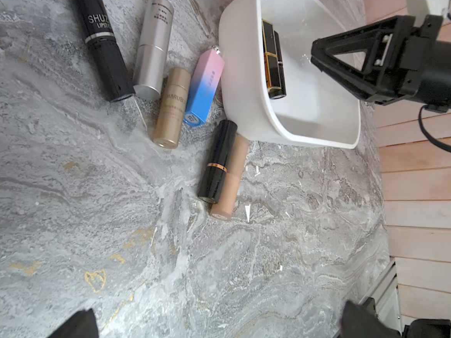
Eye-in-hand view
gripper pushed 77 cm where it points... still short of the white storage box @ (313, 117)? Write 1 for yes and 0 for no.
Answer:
0
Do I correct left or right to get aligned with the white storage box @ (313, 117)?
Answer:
right
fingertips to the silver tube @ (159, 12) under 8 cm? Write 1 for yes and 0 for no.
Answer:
0
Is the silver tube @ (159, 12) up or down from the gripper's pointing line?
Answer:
up
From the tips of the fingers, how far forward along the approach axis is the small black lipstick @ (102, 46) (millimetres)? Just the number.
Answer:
130
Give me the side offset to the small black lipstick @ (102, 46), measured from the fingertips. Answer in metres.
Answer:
left by 0.078
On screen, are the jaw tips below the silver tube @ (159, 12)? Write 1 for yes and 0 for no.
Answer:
1
